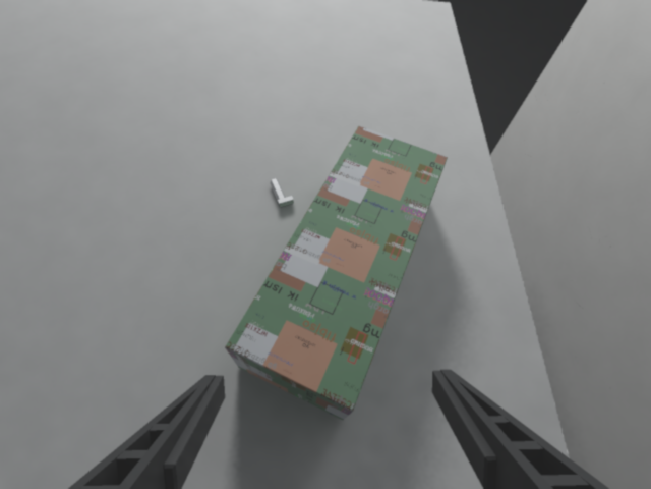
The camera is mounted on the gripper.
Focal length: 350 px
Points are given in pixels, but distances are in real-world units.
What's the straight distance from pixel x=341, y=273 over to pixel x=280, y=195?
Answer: 14.7 centimetres.
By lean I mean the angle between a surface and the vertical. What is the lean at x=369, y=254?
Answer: 90°.
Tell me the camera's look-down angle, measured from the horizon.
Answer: 59°.
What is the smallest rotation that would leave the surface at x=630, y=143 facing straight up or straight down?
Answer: 90°.
